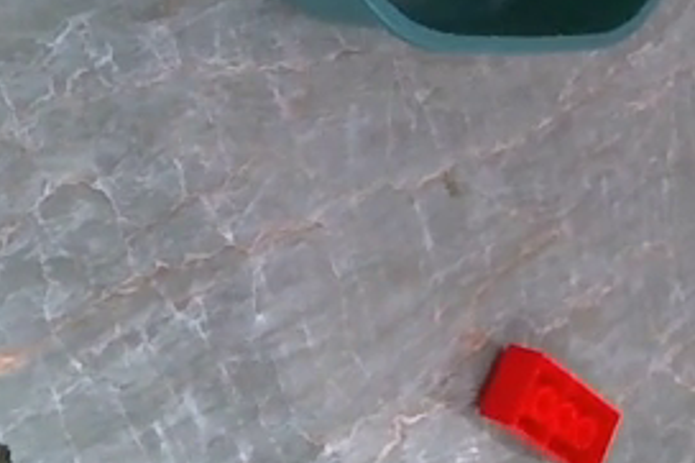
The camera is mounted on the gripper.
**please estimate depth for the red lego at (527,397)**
Approximately 39.8 centimetres.

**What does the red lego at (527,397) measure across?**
Approximately 3.2 centimetres.

